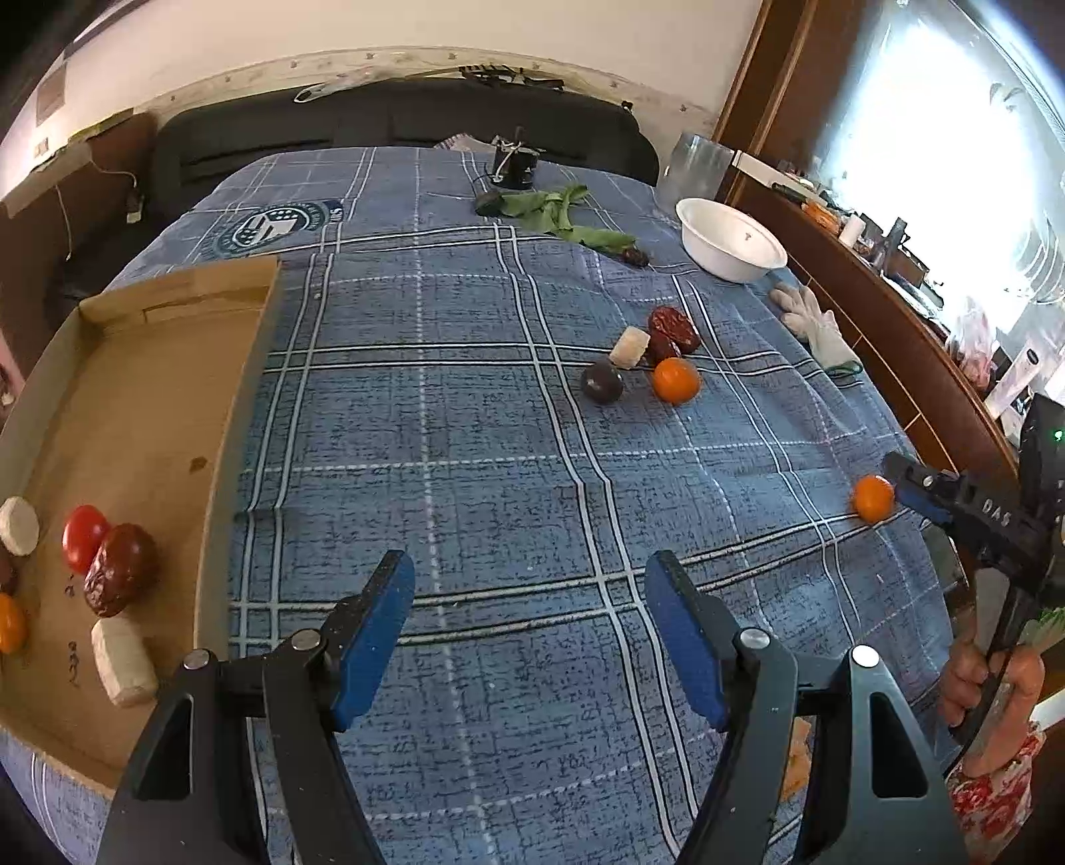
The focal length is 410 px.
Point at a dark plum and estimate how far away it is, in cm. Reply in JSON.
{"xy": [602, 380], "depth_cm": 23.8}
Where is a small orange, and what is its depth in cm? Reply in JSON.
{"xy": [675, 378], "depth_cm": 24.5}
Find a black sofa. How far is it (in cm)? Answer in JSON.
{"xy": [399, 133], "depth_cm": 94.1}
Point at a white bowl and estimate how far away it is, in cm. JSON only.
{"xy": [729, 241], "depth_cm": 44.8}
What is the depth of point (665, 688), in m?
0.149
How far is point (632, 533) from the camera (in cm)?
19.3
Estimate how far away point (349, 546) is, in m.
0.160
